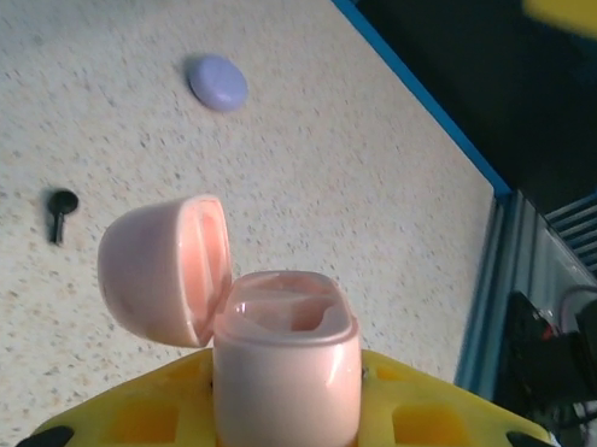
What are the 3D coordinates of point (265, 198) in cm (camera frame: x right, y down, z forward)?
(-2.6, -2.0, 37.2)

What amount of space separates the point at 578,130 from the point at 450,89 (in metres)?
0.173

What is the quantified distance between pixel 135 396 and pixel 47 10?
0.337 metres

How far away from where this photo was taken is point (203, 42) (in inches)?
15.96

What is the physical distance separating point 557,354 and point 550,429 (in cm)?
7.7

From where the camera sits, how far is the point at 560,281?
65.5 centimetres

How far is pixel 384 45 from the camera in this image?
25.49 inches

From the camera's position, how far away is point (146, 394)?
7.4 centimetres

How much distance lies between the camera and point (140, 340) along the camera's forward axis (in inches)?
10.34

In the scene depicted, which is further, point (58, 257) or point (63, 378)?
point (58, 257)

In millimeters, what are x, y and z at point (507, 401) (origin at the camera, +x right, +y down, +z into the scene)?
(194, 166, 447)

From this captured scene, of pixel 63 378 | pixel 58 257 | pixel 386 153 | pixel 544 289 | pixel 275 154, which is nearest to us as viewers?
pixel 63 378

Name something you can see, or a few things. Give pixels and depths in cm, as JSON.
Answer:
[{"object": "open pink charging case", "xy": [284, 364], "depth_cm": 6.3}]

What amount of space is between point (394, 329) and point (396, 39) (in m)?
0.438

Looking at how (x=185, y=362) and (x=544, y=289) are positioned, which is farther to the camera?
(x=544, y=289)

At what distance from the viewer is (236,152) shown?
1.225 ft

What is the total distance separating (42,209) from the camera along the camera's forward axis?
0.849 ft

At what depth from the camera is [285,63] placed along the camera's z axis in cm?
47.2
